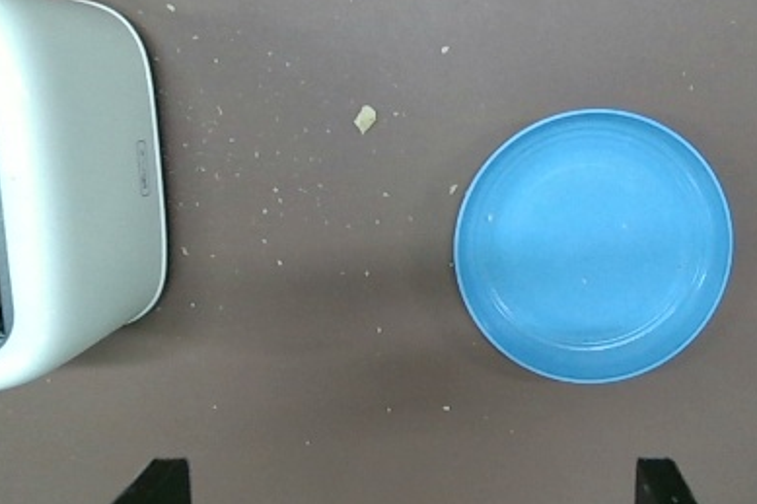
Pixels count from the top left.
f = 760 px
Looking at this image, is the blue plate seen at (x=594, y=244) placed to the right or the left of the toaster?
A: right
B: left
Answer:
A
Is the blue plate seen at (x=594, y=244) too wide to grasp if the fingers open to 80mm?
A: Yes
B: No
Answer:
A
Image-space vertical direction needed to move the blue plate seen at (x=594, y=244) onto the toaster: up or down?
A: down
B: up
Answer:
B
